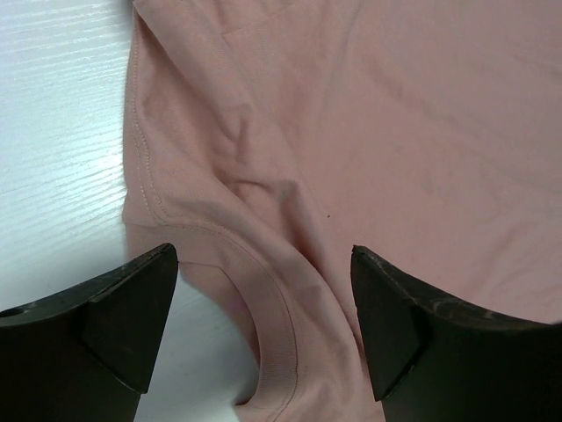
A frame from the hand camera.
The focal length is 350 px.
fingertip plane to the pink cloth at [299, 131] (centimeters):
10.2
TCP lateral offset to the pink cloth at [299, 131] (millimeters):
right: 21
